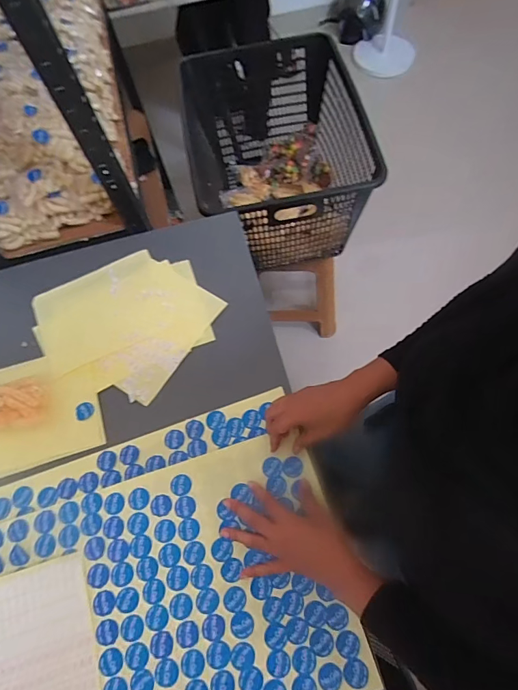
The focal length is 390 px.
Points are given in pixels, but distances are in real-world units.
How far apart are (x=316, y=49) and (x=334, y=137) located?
0.644 ft

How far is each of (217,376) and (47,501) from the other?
28.9cm

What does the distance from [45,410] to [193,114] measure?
892mm

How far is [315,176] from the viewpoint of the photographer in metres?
1.17

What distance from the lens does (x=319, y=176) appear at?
116.0 cm

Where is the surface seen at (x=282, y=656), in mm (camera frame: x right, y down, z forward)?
(28, 367, 433)

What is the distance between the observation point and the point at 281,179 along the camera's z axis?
1.17 metres

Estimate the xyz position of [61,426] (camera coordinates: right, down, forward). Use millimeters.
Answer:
(-284, 120, 575)

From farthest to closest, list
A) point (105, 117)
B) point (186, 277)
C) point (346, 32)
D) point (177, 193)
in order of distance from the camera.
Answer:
point (346, 32) → point (177, 193) → point (105, 117) → point (186, 277)

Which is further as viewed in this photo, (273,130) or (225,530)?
(273,130)

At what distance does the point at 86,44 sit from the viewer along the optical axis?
910 mm

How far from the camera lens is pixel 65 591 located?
0.48m

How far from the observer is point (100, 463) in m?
0.56

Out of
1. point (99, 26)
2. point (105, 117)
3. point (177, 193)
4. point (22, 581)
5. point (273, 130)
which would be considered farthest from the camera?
point (177, 193)

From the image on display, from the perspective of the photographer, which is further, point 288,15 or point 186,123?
point 288,15

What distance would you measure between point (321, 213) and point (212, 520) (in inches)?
27.41

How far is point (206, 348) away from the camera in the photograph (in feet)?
2.03

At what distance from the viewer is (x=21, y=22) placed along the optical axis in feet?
1.62

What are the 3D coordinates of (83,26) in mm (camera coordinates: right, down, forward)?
(-381, -693, 940)

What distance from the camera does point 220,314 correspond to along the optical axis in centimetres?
63.7

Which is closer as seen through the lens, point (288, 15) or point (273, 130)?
point (273, 130)

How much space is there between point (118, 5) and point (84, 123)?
83.3 cm

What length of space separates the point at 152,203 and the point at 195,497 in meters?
1.03
